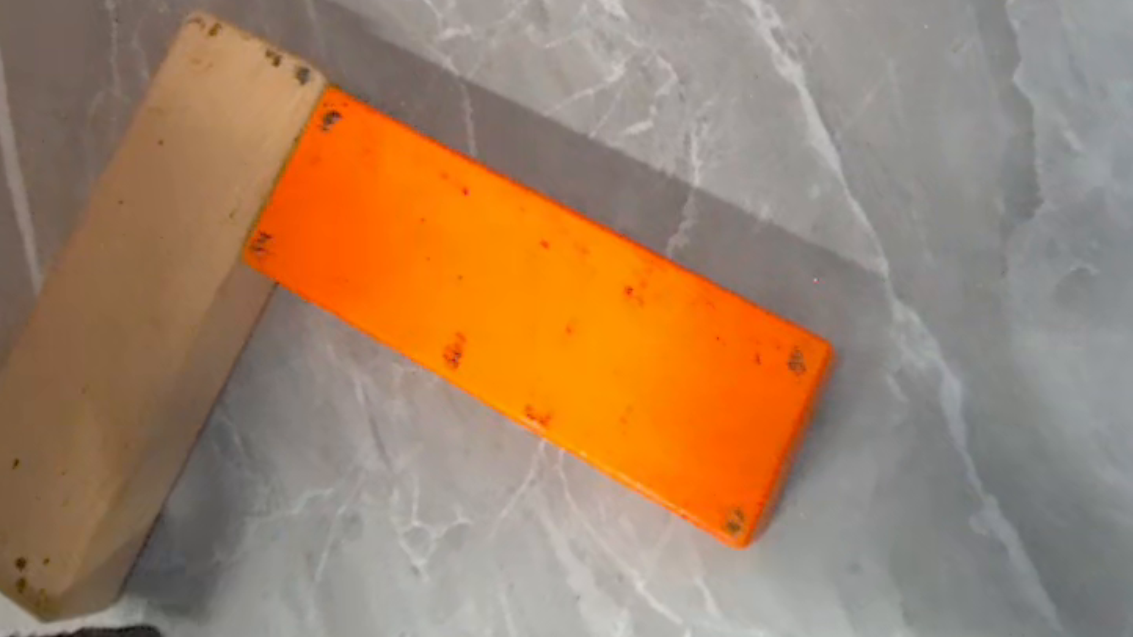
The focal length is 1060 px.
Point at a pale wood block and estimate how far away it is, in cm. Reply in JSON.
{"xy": [115, 372], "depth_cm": 16.5}
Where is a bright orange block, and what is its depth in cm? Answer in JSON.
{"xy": [471, 273], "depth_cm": 15.7}
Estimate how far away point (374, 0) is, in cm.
18.6
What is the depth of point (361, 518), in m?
0.17
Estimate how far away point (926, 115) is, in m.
0.16
